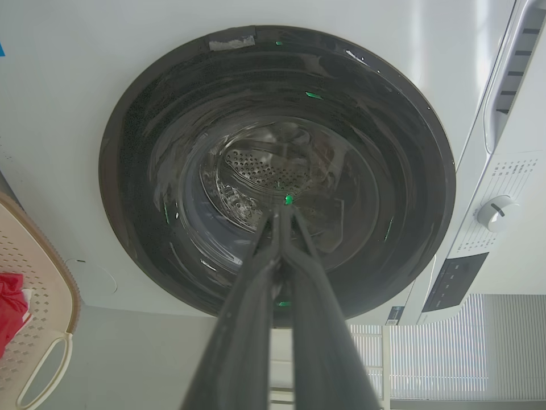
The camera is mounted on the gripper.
The surface at (429, 69) lies at roughly 30.1 cm from the camera.
In this image, the depth of the surface at (493, 91) is roughly 31.0 cm.
The depth of the surface at (394, 210) is 39.8 cm.
Seen from the camera, the surface at (369, 135) lies at a depth of 34.3 cm.
